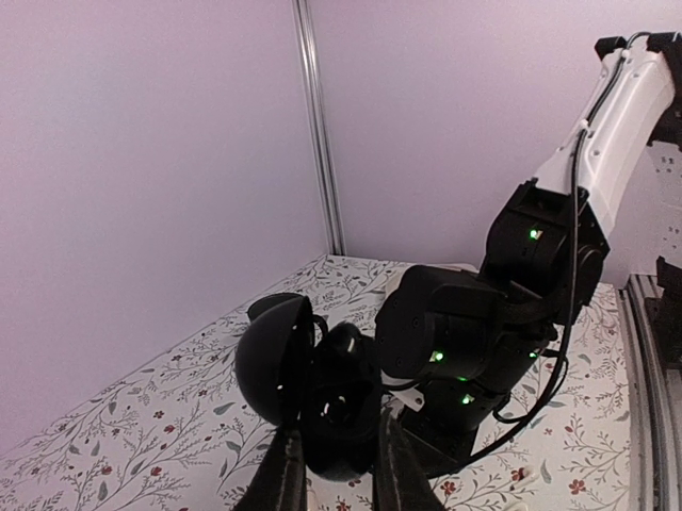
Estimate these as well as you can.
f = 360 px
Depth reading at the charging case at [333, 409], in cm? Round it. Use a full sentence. Looking through the camera, the charging case at [333, 409] is about 8 centimeters away.
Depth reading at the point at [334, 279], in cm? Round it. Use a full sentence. Looking through the camera, the point at [334, 279] is about 80 centimeters away.
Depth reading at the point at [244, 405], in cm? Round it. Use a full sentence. Looking through the camera, the point at [244, 405] is about 45 centimeters away.
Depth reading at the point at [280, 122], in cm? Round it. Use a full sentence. Looking through the camera, the point at [280, 122] is about 79 centimeters away.
